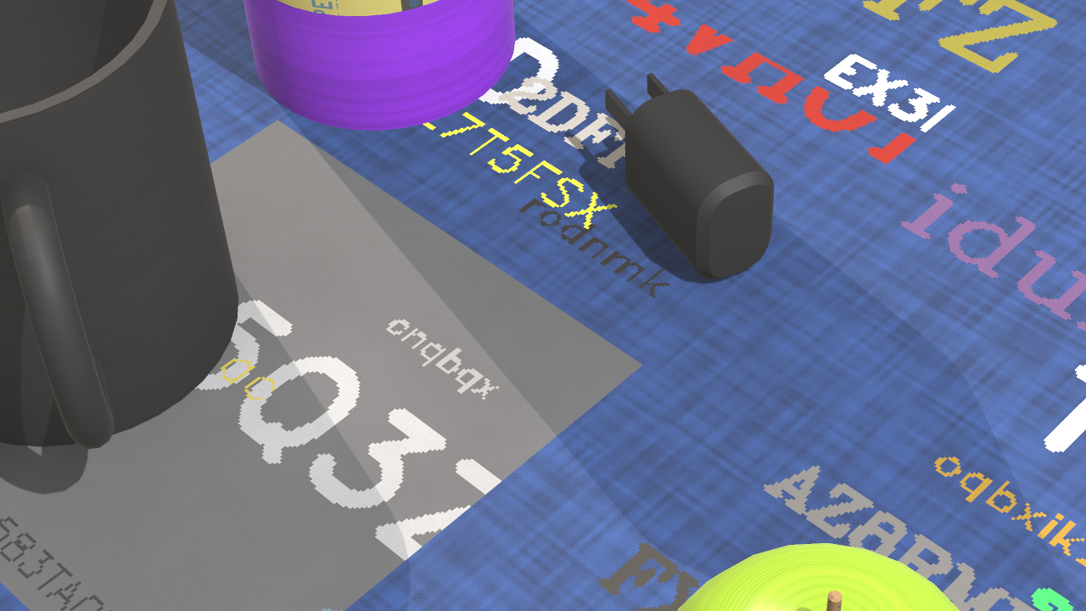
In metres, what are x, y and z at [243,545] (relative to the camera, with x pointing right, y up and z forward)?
(-0.069, -0.055, 0.459)

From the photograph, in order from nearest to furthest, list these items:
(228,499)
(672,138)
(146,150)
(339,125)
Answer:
(146,150)
(228,499)
(672,138)
(339,125)

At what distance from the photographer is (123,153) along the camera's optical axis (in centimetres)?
43.3

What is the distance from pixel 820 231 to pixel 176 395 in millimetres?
170

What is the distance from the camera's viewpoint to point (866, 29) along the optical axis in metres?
0.578

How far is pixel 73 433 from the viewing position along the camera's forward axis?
43.1 cm

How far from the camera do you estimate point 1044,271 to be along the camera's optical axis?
50.8 centimetres

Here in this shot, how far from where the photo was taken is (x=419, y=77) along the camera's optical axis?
545 mm

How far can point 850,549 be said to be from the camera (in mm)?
383

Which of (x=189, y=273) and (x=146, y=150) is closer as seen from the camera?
(x=146, y=150)

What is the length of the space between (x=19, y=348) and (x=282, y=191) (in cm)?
10.6

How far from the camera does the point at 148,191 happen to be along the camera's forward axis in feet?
1.461

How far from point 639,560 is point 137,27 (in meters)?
0.174

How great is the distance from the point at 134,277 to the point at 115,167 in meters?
0.032

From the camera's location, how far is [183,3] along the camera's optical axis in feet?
1.967

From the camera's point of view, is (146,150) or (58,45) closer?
(146,150)

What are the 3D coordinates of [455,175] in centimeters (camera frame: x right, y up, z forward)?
(-2.4, 3.5, 54.2)
